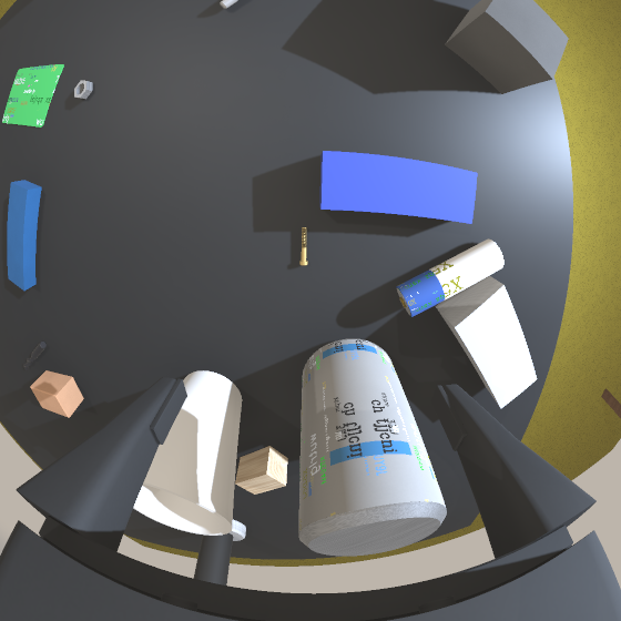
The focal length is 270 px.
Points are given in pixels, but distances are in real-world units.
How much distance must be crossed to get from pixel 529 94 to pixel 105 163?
0.957 ft

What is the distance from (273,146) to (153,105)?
8.4 cm

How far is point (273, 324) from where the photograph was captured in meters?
0.177

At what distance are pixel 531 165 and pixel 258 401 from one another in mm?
273

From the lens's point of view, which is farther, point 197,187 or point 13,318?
point 13,318

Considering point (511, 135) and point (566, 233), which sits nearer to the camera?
point (511, 135)

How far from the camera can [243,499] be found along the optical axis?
293mm

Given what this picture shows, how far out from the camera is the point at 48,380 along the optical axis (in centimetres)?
18.9

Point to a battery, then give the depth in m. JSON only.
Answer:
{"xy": [450, 277], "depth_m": 0.143}

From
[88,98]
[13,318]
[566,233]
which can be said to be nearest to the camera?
[88,98]

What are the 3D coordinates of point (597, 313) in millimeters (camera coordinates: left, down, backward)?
(-1715, 17, -986)

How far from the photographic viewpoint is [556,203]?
0.135 meters

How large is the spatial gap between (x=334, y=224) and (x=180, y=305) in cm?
11.3

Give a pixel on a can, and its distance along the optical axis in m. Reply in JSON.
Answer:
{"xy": [362, 456], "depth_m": 0.097}

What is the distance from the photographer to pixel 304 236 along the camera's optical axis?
0.490ft

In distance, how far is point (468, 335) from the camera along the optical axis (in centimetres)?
14.8

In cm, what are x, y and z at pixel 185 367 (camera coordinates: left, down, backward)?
(9.7, 4.4, -19.4)

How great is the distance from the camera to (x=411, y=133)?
0.410 ft

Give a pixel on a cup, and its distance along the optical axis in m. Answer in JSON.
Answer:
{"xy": [196, 460], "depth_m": 0.121}

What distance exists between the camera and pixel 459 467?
0.271 m

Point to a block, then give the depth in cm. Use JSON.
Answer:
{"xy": [396, 186], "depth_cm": 12.3}

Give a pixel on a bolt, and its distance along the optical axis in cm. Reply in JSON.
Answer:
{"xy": [304, 247], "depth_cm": 15.2}
